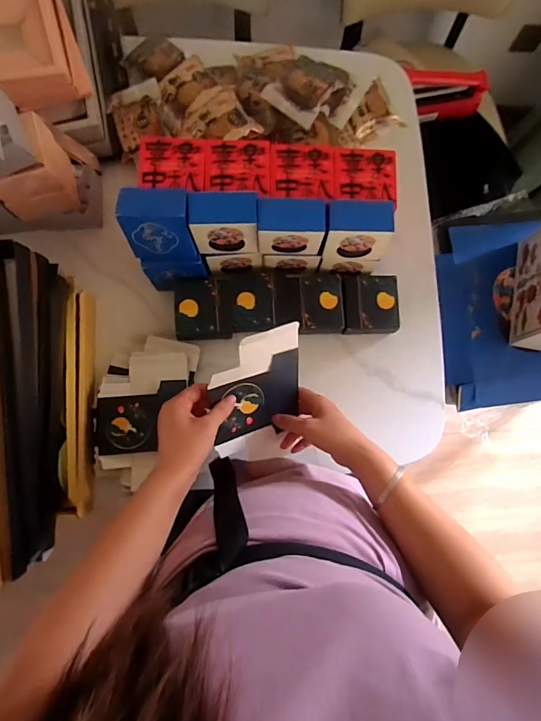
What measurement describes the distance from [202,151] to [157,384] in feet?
1.088

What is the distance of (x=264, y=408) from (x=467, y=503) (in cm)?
109.2

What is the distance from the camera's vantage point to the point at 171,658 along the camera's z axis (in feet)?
0.804

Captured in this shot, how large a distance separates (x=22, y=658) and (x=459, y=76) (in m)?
1.276

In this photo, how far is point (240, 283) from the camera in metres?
0.655

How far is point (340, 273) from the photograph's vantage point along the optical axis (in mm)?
662

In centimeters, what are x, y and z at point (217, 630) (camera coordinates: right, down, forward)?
(-3.3, 16.9, 26.6)

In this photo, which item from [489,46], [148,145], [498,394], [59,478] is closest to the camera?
[148,145]

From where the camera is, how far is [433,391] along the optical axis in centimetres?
67.1

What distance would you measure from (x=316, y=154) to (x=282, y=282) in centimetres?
18.6

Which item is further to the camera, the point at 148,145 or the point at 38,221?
the point at 38,221

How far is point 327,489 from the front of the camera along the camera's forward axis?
0.517 meters

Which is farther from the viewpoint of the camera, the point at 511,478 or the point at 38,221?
the point at 511,478

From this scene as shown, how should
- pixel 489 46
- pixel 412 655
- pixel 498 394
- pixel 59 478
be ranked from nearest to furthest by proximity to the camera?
1. pixel 412 655
2. pixel 59 478
3. pixel 498 394
4. pixel 489 46

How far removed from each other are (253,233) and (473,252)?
0.648 metres

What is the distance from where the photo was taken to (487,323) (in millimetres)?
934

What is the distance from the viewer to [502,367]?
3.078 feet

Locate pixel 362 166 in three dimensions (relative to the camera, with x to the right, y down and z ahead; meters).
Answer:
(0.126, -0.264, 0.565)

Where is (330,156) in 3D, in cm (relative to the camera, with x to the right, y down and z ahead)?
(8.3, -27.7, 56.6)

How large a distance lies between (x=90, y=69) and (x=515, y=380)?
100.9cm

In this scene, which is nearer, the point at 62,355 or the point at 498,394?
the point at 62,355

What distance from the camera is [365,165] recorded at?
1.851 ft

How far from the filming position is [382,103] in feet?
2.340
